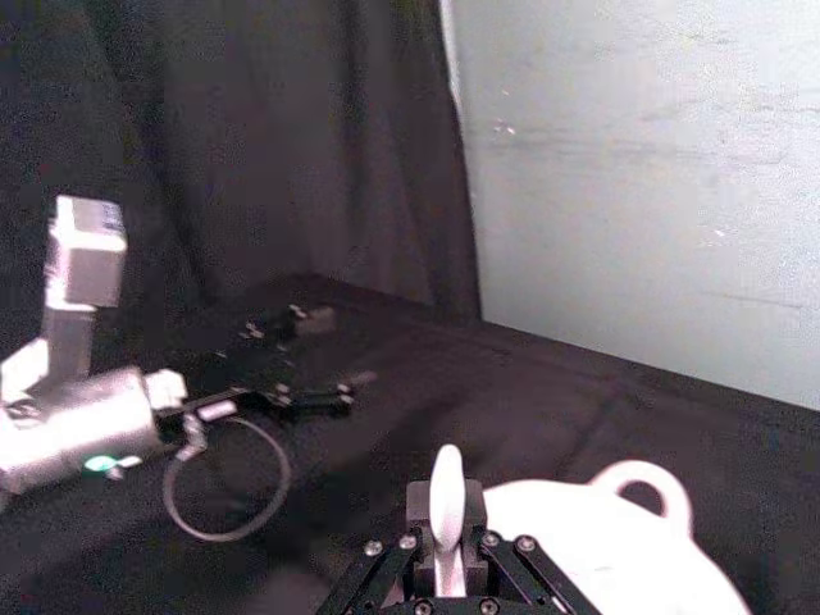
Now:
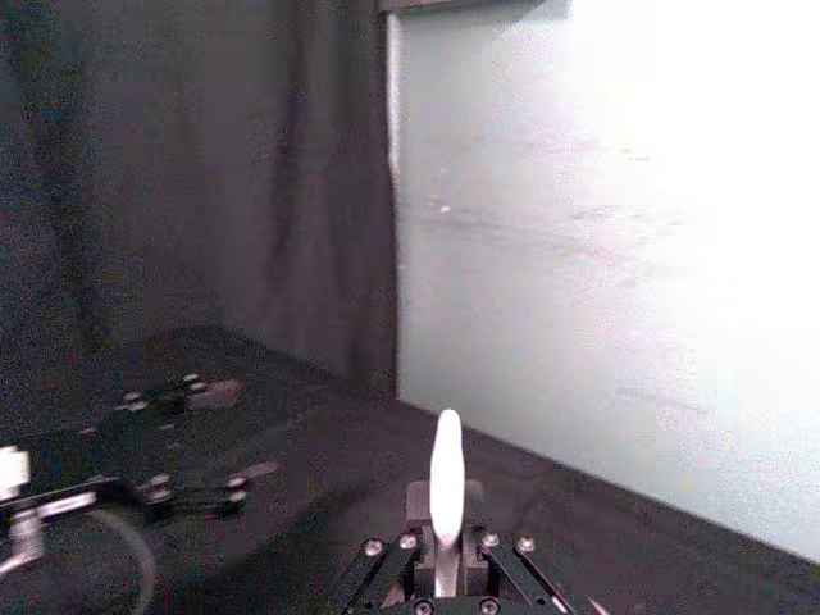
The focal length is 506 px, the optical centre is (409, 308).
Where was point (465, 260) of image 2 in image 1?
[536, 181]
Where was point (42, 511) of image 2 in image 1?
[200, 414]
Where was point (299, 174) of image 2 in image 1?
[364, 119]
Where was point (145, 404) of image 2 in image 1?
[260, 333]
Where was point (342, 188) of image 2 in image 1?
[407, 126]
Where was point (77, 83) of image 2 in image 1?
[159, 66]
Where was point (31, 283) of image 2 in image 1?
[151, 252]
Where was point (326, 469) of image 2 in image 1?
[419, 385]
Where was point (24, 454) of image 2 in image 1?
[179, 374]
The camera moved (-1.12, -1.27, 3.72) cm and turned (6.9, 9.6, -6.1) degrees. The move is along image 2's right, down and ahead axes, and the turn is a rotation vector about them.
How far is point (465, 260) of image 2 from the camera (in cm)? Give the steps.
In image 1: (536, 181)
Lens distortion: small
Corrected for the turn = (536, 181) rotated by (-6.9, -9.6, 6.1) degrees = (456, 256)
Disparity in x = 456 − 465 = -9 px, too small to triangulate
Estimated depth ≈ 84.7 cm
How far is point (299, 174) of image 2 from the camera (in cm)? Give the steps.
In image 1: (364, 119)
Lens distortion: small
Corrected for the turn = (364, 119) rotated by (-6.9, -9.6, 6.1) degrees = (297, 174)
Disparity in x = 297 − 299 = -2 px, too small to triangulate
Estimated depth ≈ 80.6 cm
